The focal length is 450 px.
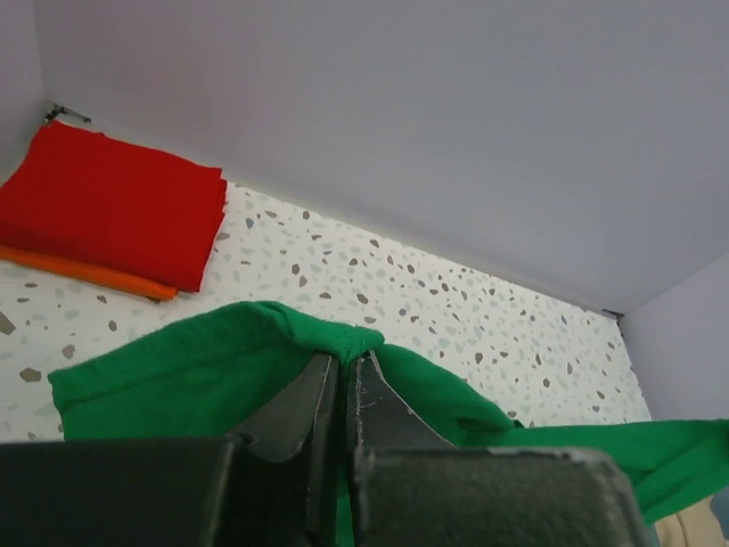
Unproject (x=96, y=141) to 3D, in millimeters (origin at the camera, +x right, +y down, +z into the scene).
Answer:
(-365, -179, 582)

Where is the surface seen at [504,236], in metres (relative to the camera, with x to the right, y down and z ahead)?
(0.247, -0.076, 0.830)

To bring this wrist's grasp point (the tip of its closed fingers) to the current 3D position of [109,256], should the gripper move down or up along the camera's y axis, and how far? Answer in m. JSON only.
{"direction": "up", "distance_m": 0.048}

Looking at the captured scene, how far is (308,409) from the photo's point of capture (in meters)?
0.088

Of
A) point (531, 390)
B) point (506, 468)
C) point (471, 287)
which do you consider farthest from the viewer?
point (471, 287)

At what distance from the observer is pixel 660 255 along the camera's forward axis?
2.818 ft

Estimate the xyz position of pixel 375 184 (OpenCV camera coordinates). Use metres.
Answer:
(0.006, -0.156, 0.743)

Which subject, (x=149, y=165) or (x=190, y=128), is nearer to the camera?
(x=149, y=165)

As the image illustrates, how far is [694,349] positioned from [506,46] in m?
0.698

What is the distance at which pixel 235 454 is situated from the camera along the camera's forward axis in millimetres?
35

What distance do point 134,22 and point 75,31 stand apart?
86mm

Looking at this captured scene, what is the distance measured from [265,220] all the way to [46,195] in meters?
0.286

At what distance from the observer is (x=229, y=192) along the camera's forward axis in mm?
702

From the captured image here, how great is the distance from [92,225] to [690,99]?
0.799 m

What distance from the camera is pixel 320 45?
570 millimetres

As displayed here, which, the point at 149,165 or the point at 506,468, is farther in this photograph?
the point at 149,165

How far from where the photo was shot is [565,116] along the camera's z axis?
2.084ft

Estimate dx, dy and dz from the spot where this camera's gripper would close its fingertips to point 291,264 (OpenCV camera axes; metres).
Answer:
(-0.114, -0.043, 0.523)

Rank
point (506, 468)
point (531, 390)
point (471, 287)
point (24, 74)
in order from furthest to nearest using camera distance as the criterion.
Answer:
point (471, 287), point (531, 390), point (24, 74), point (506, 468)

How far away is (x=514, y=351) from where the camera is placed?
77.6cm

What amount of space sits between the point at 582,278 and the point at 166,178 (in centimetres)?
80.2

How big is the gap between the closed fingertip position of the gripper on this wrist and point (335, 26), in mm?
529

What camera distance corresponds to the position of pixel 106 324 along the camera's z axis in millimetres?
505

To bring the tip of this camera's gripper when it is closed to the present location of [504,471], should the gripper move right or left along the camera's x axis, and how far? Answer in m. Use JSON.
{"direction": "right", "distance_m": 0.018}

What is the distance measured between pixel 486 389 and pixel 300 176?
0.458m

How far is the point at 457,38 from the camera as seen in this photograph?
0.558 m
